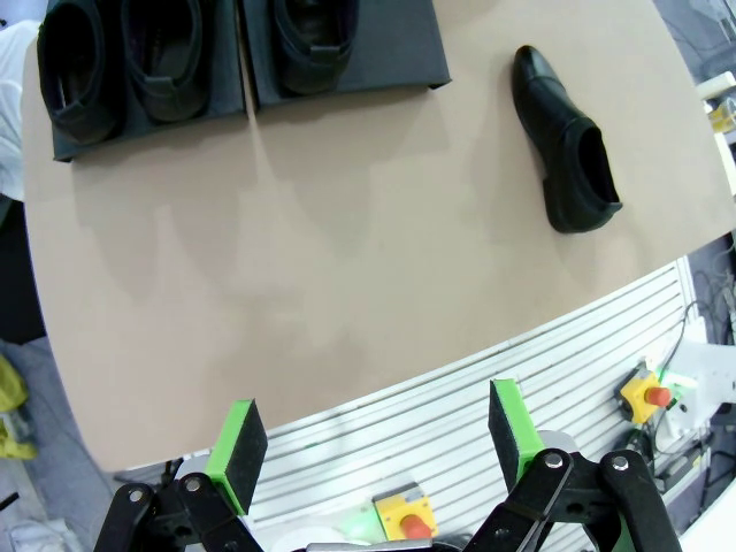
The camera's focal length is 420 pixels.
If you measured straight from the spot at pixel <257, 360> to the spot at pixel <524, 158> with a ruler, what would you get?
Answer:
About 41.9 centimeters.
I need to know which is nearer the camera, the spot at pixel <524, 158> or the spot at pixel <257, 360>.
Answer:
The spot at pixel <257, 360>.
What's the distance from my viewpoint to the spot at pixel <107, 314>?
Answer:
About 39.3 centimeters.
At what distance from the camera does the spot at pixel <183, 332> appear?
Answer:
About 41.2 centimeters.
Is the spot at pixel <602, 292> located more distant from the camera compared to the spot at pixel <257, 266>?
Answer:
Yes.
